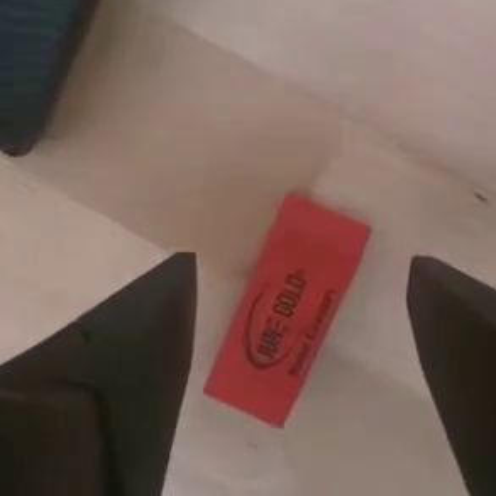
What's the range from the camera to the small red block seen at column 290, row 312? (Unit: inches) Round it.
5 inches
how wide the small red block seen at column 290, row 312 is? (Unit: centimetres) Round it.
2 centimetres
